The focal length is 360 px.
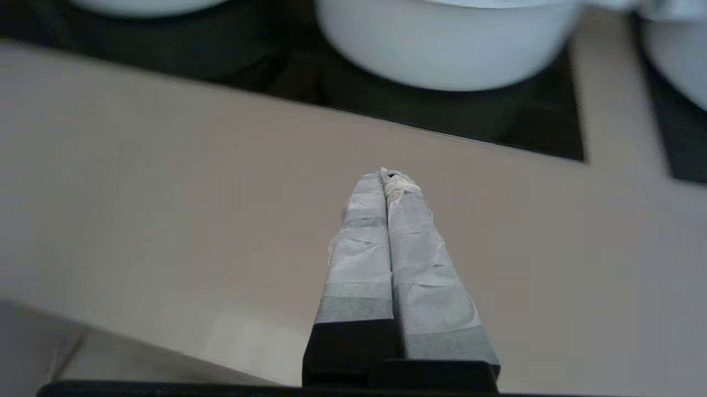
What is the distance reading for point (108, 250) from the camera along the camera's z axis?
0.973 feet

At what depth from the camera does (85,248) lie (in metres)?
0.30

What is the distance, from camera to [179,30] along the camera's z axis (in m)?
0.45

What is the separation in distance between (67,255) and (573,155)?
0.47 m

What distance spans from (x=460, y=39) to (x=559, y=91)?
0.497 ft

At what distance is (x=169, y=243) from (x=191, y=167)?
0.08 meters

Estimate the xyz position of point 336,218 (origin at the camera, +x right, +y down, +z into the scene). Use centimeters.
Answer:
(-1.7, 1.7, 31.6)

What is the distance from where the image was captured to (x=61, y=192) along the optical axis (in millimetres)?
323

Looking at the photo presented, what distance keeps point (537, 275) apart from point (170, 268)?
0.993 feet

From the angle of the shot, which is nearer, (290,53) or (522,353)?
(522,353)

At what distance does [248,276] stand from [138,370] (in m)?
0.10

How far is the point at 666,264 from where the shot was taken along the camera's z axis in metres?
0.30

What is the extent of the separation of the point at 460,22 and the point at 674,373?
326 millimetres

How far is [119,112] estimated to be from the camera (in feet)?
1.24

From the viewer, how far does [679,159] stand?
354mm

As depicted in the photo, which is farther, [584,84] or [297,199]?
[584,84]

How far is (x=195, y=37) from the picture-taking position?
0.44 meters

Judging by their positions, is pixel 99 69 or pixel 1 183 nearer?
pixel 1 183

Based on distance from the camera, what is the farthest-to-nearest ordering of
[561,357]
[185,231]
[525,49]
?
[525,49] > [185,231] > [561,357]

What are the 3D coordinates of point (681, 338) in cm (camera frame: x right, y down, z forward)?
(24.8, 10.6, 26.7)

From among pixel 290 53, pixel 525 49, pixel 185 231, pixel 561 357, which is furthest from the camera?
pixel 290 53

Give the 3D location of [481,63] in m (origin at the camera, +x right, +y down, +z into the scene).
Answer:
(0.129, -0.139, 0.361)

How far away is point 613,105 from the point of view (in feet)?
1.30
